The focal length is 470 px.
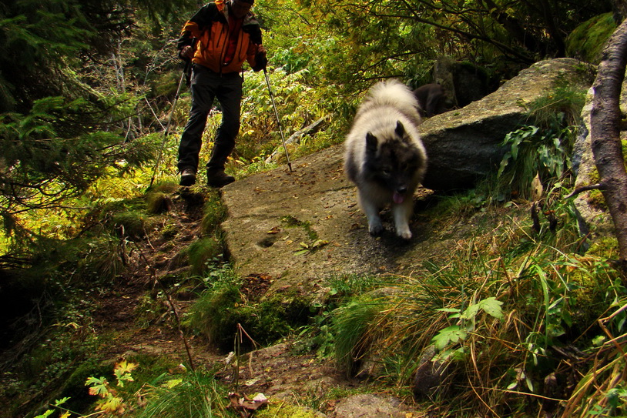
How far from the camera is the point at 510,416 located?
6.35ft

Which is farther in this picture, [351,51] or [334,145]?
[334,145]

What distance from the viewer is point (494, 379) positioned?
2.07m

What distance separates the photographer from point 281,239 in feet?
16.4

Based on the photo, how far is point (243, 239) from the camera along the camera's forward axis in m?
5.13

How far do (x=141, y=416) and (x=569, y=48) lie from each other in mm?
6009

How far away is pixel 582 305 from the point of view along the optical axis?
6.66 ft

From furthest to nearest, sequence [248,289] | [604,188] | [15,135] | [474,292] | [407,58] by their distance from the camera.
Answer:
[407,58] → [248,289] → [15,135] → [474,292] → [604,188]

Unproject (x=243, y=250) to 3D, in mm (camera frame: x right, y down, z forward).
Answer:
(-723, 426, 4885)

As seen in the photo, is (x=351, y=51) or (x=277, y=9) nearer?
(x=351, y=51)

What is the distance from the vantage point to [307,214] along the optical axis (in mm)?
5417

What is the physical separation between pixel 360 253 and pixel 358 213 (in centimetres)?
96

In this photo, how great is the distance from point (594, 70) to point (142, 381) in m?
4.93

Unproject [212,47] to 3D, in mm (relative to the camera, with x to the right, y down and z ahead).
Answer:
(-1297, -2090, 6127)

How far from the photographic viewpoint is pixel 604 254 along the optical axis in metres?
2.14

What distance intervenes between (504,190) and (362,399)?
7.97 feet

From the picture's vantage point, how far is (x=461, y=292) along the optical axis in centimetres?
237

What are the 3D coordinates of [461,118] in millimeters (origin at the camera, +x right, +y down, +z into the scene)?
(1428, -873, 4553)

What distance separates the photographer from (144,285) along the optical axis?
5.34 m

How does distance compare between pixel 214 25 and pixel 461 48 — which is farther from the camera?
pixel 461 48

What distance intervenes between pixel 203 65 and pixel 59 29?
2737 millimetres

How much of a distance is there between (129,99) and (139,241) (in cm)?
210

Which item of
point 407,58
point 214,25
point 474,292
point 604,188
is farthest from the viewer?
point 407,58
